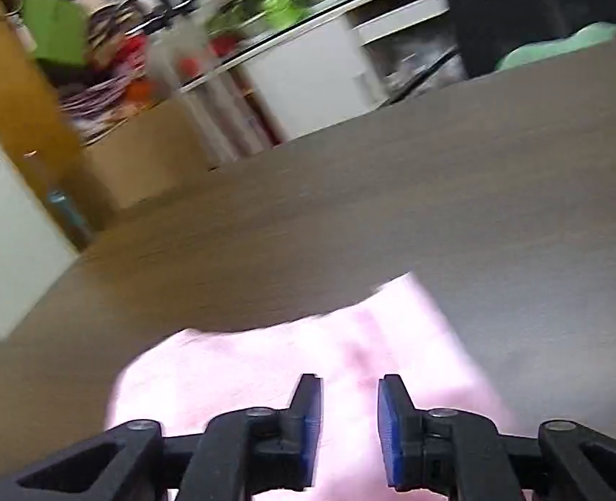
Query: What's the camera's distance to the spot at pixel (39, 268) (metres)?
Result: 1.372
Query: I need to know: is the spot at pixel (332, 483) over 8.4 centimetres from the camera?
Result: Yes
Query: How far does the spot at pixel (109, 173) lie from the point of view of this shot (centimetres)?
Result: 165.8
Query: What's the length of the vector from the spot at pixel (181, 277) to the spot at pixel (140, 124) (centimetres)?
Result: 154.0
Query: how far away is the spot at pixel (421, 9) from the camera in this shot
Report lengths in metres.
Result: 1.336
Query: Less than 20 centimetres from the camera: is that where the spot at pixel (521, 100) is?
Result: No
